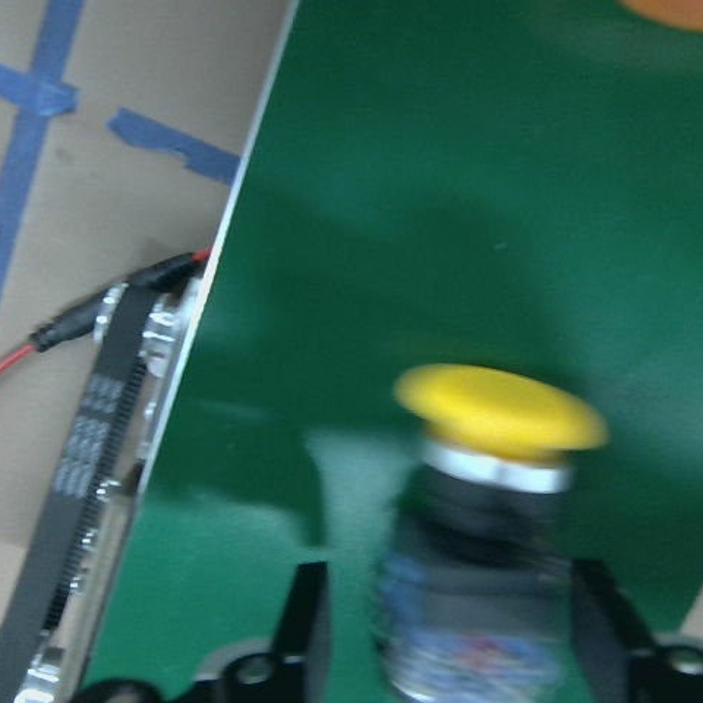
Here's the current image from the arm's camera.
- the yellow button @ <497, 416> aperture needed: 2.1 centimetres
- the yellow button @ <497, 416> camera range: 15.6 centimetres
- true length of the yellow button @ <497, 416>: 5.5 centimetres
